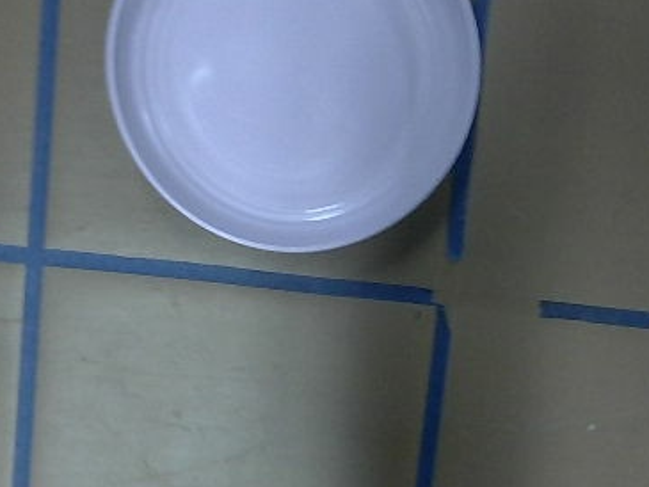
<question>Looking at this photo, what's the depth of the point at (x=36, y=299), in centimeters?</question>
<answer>48.5</answer>
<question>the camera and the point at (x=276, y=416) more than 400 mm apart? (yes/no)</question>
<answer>yes</answer>
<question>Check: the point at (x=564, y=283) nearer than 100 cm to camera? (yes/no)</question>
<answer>yes</answer>
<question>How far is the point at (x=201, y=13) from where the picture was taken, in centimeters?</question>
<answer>46.4</answer>
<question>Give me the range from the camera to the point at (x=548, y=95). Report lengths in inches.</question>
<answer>18.8</answer>
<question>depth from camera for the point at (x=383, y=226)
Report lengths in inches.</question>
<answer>18.1</answer>
